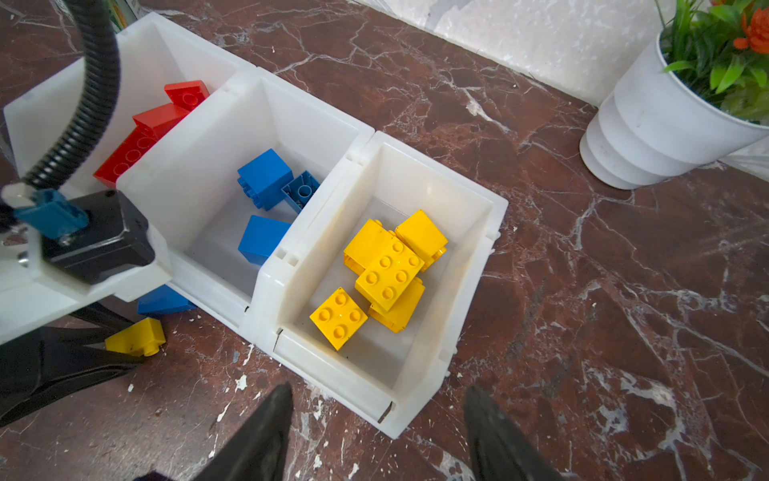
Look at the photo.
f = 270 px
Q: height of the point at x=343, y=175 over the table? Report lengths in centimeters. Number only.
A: 8.0
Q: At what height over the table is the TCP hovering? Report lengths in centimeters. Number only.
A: 14.8
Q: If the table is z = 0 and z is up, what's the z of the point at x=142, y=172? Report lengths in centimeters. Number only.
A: 8.0
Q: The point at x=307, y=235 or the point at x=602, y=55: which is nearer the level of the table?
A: point at x=602, y=55
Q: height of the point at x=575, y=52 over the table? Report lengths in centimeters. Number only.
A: 2.5
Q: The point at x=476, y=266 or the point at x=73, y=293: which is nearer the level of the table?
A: point at x=476, y=266
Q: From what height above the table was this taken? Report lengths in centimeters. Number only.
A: 25.5
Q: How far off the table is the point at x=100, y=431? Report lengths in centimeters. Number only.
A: 0.0
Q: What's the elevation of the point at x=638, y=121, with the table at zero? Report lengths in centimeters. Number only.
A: 7.7
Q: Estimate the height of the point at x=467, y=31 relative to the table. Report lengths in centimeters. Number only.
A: 0.0
